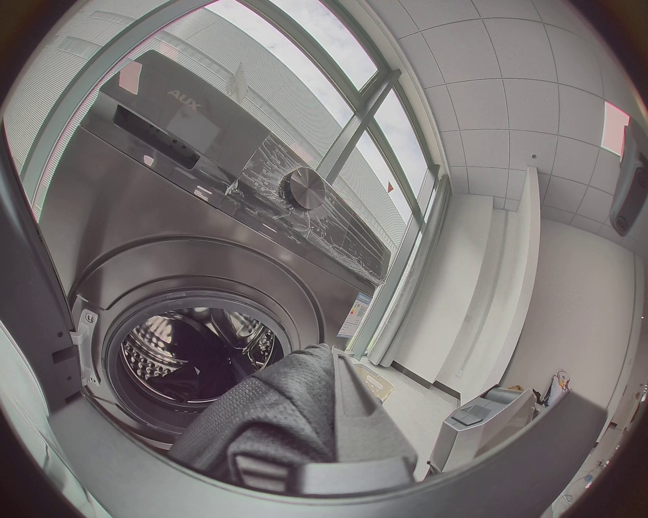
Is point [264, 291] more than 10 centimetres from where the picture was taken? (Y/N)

Y.

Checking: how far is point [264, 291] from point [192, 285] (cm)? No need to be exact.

About 10 centimetres.

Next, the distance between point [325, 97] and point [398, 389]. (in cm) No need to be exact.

About 272 centimetres.

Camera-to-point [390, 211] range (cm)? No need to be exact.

About 180 centimetres.

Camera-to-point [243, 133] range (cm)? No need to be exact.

About 17 centimetres.

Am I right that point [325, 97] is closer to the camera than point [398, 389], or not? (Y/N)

Y.

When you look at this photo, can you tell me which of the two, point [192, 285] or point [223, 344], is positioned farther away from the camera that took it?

Point [223, 344].

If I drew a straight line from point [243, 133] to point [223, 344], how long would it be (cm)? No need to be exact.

About 60 centimetres.

